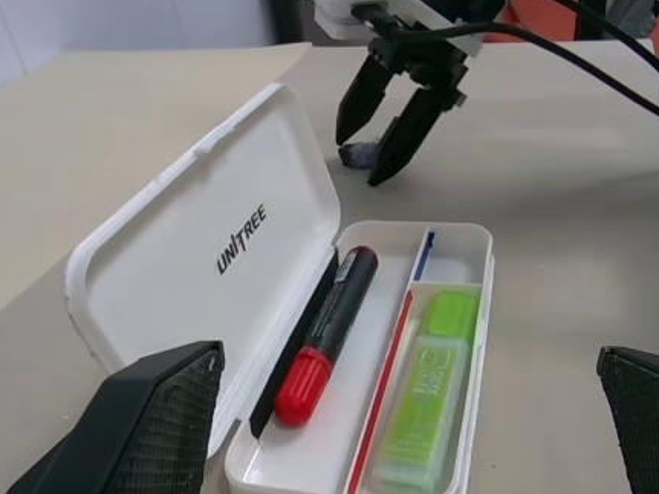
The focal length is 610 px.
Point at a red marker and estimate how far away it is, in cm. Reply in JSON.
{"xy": [309, 370], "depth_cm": 26.2}
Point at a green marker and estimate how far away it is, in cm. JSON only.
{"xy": [409, 465], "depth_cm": 23.1}
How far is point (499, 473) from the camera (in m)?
0.233
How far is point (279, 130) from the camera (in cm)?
29.5
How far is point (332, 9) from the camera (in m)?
0.332
